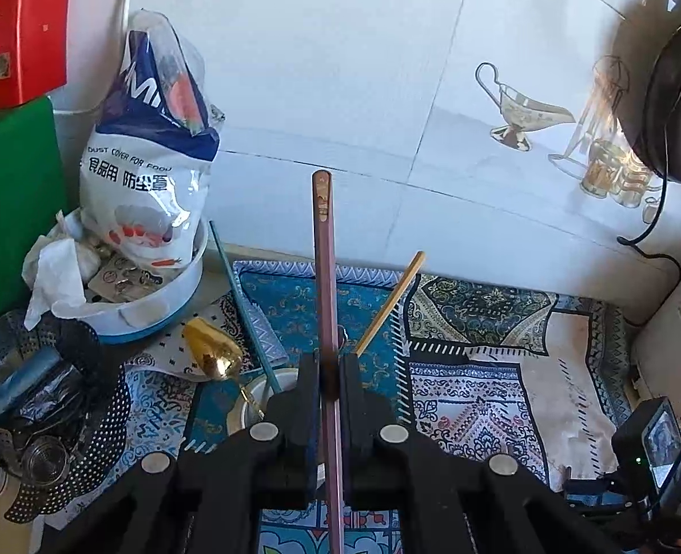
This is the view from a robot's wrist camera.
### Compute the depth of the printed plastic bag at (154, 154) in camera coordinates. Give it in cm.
Roughly 24.8 cm

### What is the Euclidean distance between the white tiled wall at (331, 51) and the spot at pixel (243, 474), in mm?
Roughly 342 mm

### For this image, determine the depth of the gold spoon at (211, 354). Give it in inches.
Roughly 8.9 in

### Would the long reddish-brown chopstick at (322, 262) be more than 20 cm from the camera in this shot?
No

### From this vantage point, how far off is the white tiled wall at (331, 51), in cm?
Roughly 28.8 cm

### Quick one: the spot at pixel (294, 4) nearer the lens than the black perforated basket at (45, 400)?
No

